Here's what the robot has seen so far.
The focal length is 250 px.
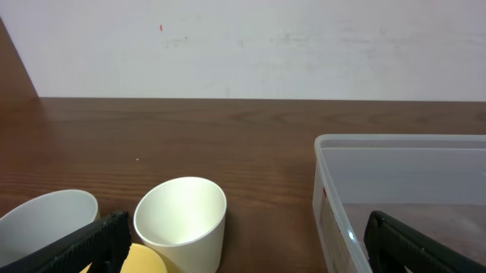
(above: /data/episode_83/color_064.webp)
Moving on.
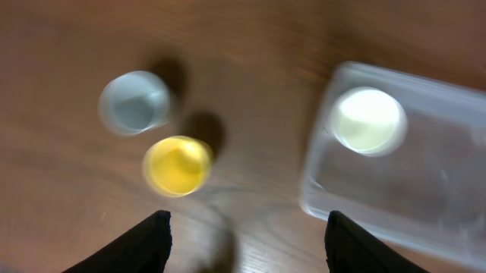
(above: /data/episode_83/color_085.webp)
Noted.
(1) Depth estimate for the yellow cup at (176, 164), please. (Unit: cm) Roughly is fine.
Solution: 36 cm
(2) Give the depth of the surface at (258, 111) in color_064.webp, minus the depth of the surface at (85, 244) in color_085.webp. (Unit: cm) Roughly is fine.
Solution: 14 cm
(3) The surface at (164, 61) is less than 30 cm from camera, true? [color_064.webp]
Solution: no
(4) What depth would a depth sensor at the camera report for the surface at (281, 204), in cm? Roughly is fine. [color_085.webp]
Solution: 38 cm
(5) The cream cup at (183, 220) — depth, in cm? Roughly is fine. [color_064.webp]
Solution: 25 cm
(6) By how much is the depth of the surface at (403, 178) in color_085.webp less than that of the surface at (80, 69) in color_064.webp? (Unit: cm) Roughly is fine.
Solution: 22 cm
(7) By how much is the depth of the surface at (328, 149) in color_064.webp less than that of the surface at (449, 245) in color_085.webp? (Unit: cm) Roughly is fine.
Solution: 9 cm
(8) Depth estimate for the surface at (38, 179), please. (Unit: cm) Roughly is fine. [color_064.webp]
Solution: 36 cm
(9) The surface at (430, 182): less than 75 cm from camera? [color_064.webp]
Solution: yes
